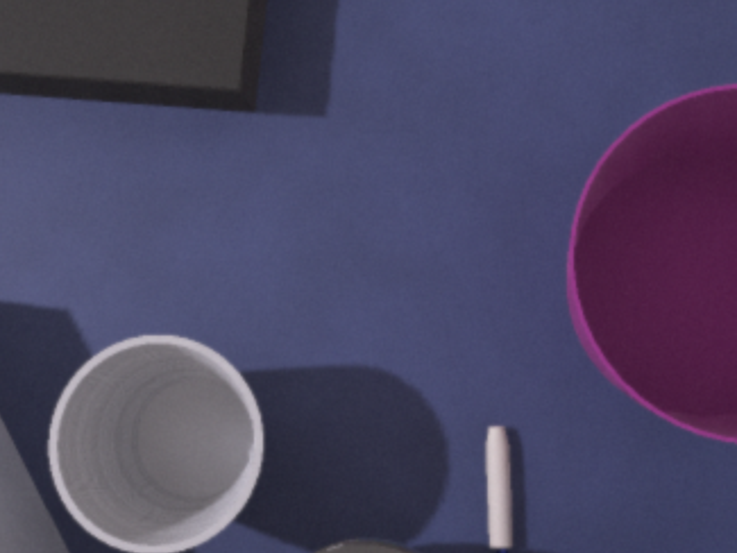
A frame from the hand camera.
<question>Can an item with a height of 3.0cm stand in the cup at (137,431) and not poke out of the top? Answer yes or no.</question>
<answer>Yes.</answer>
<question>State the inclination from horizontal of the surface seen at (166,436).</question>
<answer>0 deg.</answer>
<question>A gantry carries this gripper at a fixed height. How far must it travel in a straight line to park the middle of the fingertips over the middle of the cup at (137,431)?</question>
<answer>7.8cm.</answer>
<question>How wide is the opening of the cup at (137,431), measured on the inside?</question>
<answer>6.2cm.</answer>
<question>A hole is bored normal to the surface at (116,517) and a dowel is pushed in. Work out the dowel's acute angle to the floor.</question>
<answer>9 deg.</answer>
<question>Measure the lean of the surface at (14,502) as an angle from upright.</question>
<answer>0 deg.</answer>
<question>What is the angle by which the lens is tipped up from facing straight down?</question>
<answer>7 deg.</answer>
